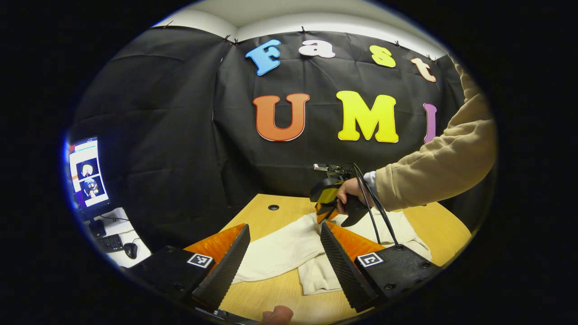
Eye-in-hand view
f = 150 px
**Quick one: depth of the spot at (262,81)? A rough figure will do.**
About 675 millimeters

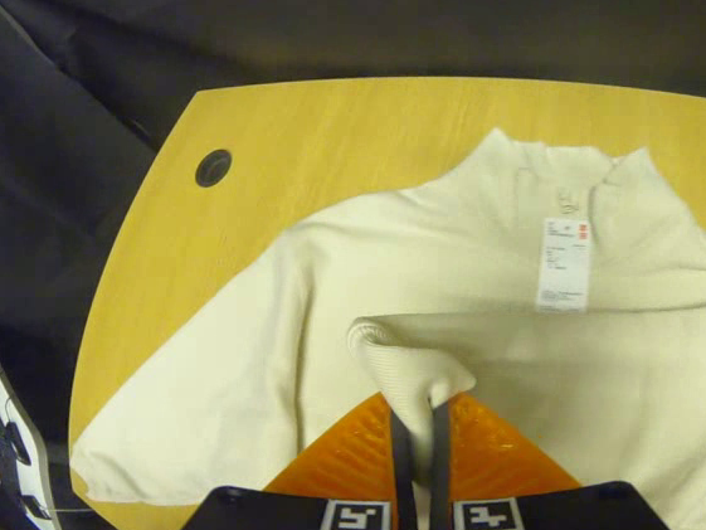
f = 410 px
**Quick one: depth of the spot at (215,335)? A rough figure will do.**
About 375 millimeters

